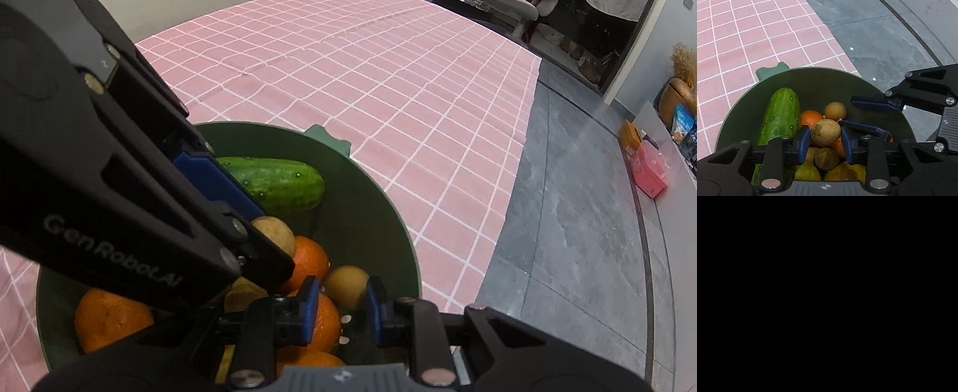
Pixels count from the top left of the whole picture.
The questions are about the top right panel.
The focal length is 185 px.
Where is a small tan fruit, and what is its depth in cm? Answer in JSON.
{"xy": [836, 110], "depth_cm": 21.5}
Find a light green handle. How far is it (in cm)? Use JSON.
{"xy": [771, 69], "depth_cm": 18.0}
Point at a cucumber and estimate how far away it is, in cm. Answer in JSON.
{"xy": [780, 119], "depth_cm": 15.1}
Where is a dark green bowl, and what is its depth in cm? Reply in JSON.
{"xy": [814, 79], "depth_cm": 20.0}
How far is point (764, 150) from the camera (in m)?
0.092
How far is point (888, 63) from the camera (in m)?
0.912
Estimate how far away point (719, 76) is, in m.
0.248
